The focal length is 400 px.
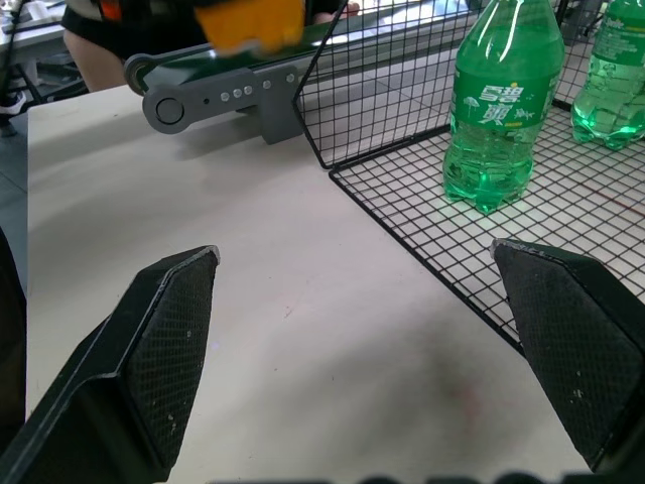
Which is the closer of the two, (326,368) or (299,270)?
(326,368)

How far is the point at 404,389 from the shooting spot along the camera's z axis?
0.19 metres

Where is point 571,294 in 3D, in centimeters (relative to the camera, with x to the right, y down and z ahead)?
(4.6, 1.0, 7.2)

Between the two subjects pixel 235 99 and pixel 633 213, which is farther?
pixel 235 99

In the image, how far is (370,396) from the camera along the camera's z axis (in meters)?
0.19

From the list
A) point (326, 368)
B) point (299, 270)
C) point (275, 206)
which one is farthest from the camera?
point (275, 206)

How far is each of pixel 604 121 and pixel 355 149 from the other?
20.4 cm

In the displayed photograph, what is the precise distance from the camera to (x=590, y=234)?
0.26 metres

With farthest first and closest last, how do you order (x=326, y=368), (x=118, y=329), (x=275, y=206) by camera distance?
(x=275, y=206) > (x=326, y=368) > (x=118, y=329)

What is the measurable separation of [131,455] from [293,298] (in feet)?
0.57

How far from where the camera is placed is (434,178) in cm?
32.2

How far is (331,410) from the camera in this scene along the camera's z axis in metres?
0.18

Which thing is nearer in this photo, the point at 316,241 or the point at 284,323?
the point at 284,323

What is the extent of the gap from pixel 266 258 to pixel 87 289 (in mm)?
118

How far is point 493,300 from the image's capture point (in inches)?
8.84

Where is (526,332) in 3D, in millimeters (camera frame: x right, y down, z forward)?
(47, 20, 88)

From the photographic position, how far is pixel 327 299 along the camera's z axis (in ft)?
0.77

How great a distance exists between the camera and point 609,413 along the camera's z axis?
6.3 centimetres

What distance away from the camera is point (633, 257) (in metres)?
0.24

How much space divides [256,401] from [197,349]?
11.7 cm

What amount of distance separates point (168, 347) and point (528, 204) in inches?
11.38

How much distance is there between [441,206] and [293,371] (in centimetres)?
16.9

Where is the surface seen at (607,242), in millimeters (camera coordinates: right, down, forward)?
(187, 1, 253)
